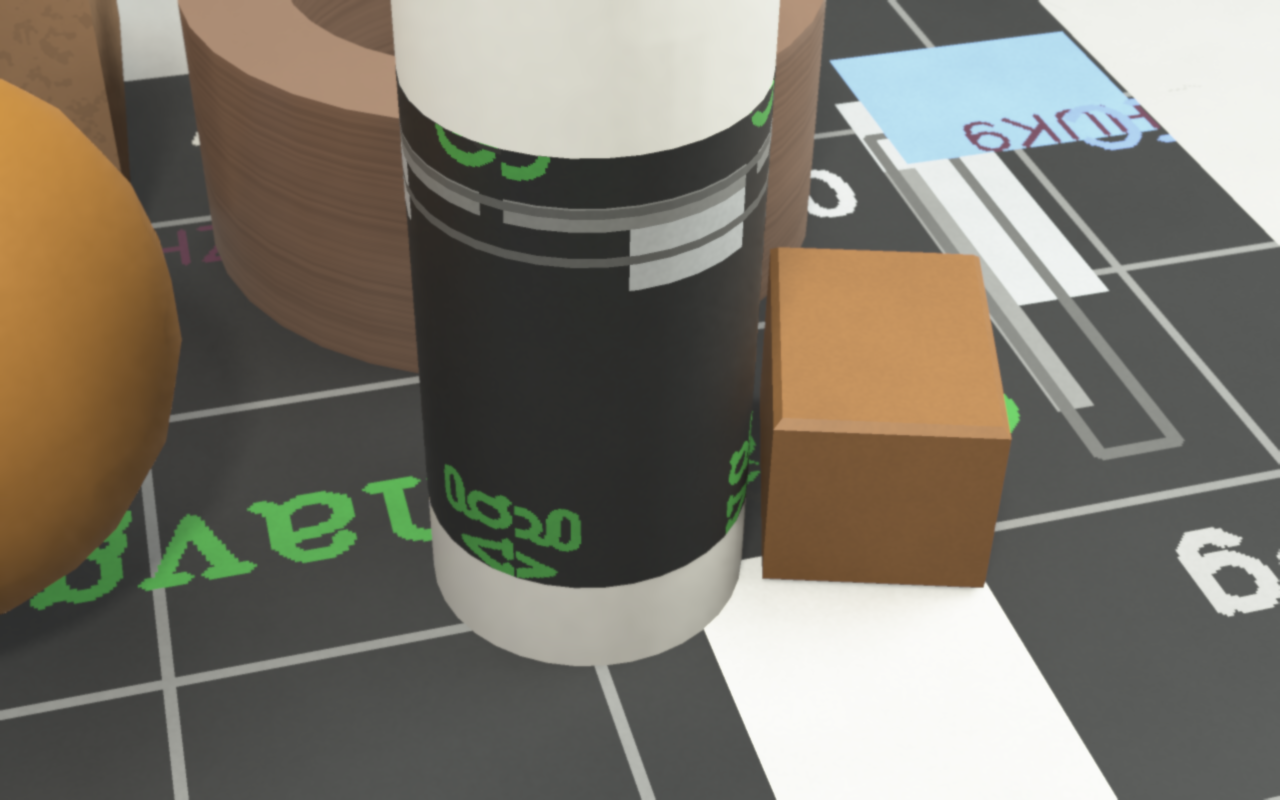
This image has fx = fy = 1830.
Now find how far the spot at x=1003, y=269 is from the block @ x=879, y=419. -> 9.2 centimeters
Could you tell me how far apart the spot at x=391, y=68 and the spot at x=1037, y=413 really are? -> 11.7 centimeters
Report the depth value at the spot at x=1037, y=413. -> 29.6 centimeters
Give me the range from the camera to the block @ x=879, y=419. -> 24.7 centimeters
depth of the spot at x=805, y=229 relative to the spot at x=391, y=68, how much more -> 5.0 centimeters
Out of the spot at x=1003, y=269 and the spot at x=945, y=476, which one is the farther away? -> the spot at x=1003, y=269
